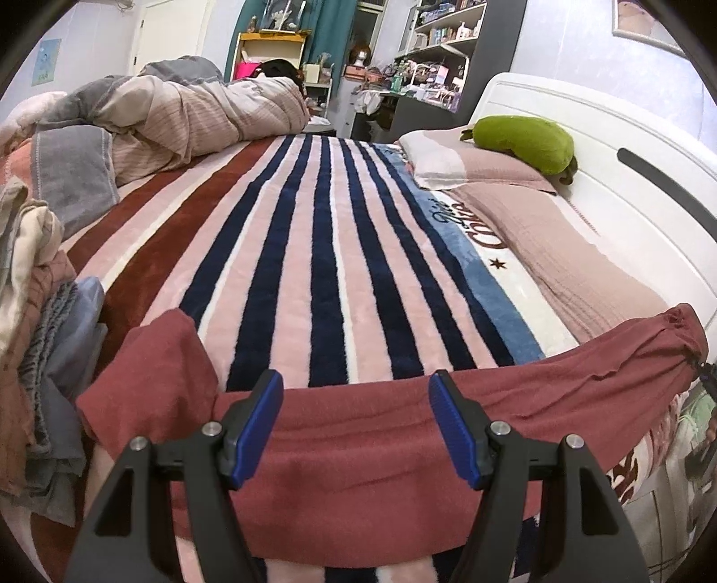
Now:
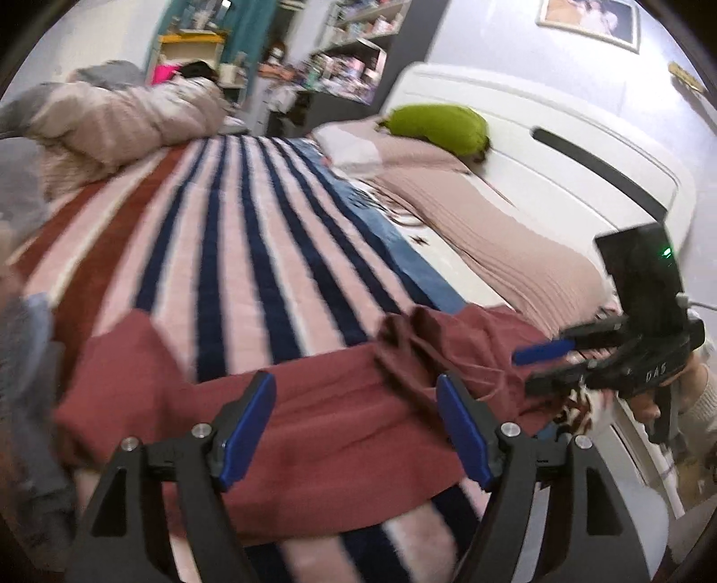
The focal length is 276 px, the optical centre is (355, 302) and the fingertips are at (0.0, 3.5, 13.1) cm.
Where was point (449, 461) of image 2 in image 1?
[468, 518]
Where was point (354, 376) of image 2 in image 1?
[393, 411]
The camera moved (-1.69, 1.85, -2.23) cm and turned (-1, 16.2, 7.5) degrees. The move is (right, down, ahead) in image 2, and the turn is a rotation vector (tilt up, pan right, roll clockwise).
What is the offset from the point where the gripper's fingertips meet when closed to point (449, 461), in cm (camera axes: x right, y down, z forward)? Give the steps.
Match in image 1: (468, 518)
Lens distortion: too large to triangulate
Depth ~ 17.9 cm
Right of the camera ~ 7.3 cm
Down from the camera ~ 12.3 cm
From the fingertips = (right, down, depth) - fingertips = (7.3, 12.3, 17.9) - (0.0, 3.5, 13.1) = (7.3, 8.8, 4.8) cm
Would the fingertips close on that exact spot? no
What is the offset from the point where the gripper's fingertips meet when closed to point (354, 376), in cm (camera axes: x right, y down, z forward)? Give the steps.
Match in image 1: (393, 411)
Lens distortion: too large to triangulate
Depth ~ 22.4 cm
Right of the camera ~ -0.1 cm
Down from the camera ~ 6.2 cm
From the fingertips = (right, down, depth) - fingertips = (-0.1, 6.2, 22.4) - (0.0, 3.5, 13.1) = (-0.1, 2.7, 9.3) cm
Would the fingertips close on that exact spot? no
